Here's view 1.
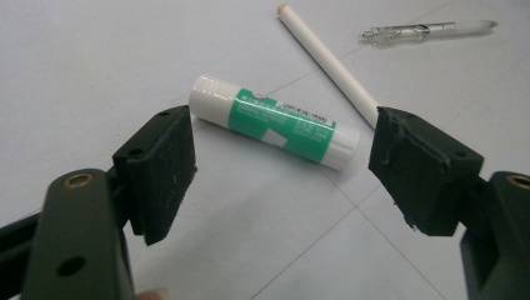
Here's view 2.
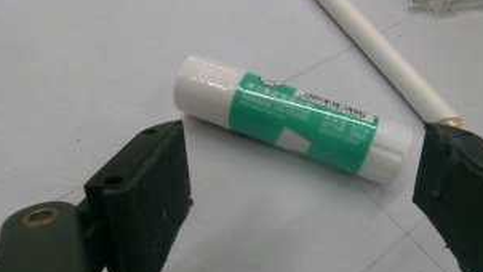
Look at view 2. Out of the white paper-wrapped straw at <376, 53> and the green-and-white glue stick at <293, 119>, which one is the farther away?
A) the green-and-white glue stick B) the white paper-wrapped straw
B
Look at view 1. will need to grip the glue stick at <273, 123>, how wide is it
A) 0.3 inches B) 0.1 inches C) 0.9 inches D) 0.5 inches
C
